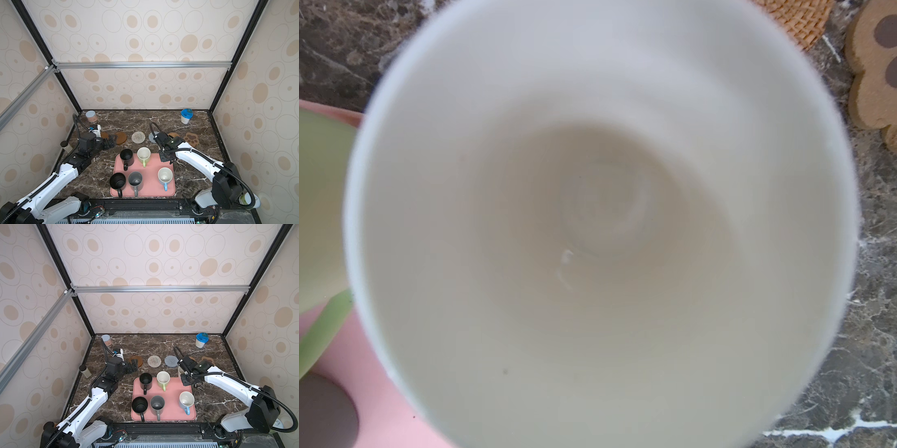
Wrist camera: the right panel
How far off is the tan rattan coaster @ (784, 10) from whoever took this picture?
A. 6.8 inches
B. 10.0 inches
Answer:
A
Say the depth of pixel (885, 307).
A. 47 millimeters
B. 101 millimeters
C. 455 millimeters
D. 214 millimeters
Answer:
D
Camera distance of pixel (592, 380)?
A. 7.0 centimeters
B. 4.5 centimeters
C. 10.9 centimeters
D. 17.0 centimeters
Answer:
A
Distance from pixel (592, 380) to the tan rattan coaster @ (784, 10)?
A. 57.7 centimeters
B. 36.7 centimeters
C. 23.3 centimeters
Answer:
C
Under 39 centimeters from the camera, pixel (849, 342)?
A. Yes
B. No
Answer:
A
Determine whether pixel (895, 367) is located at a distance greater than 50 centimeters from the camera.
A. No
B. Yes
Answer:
A
